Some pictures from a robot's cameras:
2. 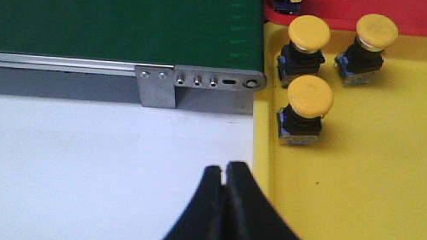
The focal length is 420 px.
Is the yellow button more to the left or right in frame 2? Right.
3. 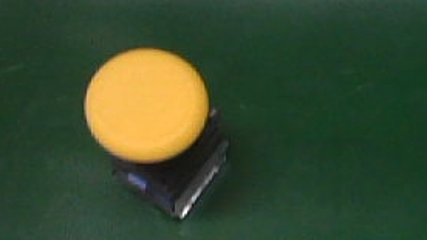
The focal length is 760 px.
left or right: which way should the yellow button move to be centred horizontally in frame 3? Right.
